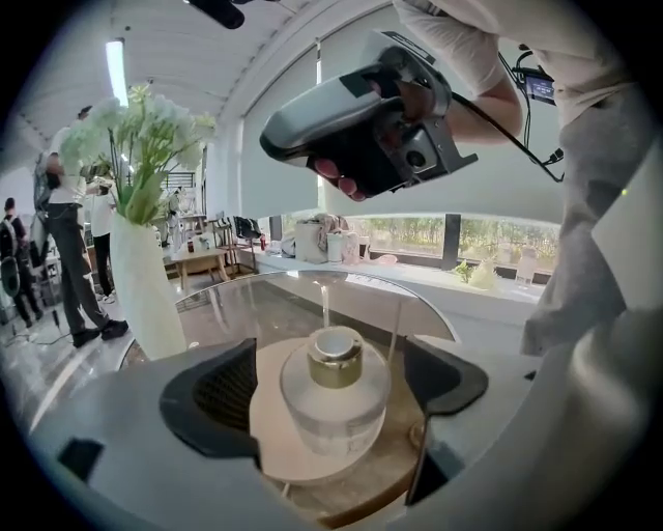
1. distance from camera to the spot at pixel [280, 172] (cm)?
138.9 cm.
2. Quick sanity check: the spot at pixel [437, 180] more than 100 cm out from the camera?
No.
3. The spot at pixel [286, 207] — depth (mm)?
1410 mm.
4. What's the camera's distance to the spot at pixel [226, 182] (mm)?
2014 mm.
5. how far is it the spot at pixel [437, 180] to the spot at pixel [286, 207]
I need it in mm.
1240 mm.
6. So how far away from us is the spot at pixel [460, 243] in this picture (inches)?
26.6 in.
